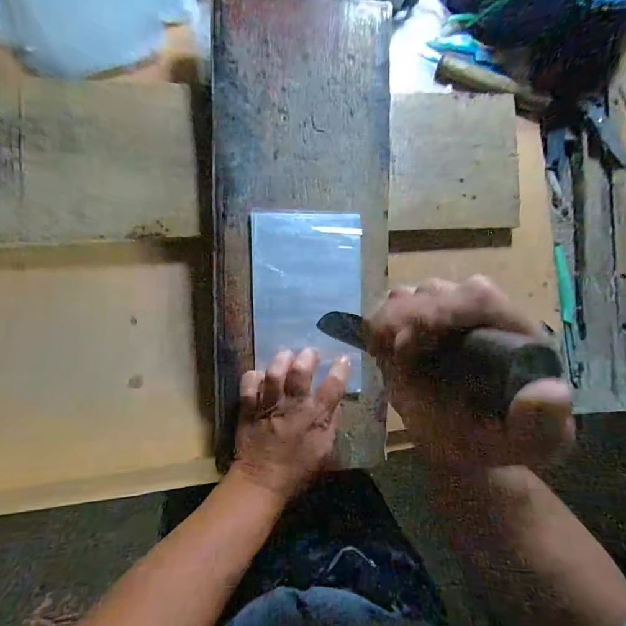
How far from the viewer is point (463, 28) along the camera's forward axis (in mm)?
464

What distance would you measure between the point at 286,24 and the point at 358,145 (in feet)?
0.43

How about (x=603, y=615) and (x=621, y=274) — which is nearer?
(x=603, y=615)

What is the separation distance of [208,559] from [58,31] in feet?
1.77

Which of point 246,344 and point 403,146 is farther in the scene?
point 403,146

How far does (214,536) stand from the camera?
304mm

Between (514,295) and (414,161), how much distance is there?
207mm

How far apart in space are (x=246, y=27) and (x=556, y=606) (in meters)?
0.54

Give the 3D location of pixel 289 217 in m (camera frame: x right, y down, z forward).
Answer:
(-0.023, -0.096, 0.377)

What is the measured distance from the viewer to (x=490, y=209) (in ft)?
1.45

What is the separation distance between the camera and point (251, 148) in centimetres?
37.0

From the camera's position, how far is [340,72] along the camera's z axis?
1.235ft

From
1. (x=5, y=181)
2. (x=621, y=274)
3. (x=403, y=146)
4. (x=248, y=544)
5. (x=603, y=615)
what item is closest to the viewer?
(x=603, y=615)

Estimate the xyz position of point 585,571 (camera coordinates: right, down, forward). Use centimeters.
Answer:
(18.5, 17.6, 25.5)

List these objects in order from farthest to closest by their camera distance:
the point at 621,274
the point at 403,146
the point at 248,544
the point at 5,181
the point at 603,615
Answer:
the point at 621,274 → the point at 403,146 → the point at 5,181 → the point at 248,544 → the point at 603,615

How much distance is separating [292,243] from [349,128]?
13.0 centimetres

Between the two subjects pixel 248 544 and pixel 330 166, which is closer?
pixel 248 544

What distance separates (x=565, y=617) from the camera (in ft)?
0.82

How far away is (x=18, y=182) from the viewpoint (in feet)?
1.18

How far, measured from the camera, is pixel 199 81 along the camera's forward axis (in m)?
0.40

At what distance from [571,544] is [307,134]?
0.41 meters

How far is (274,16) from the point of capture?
365 mm

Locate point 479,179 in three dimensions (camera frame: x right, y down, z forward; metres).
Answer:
(0.195, -0.157, 0.442)
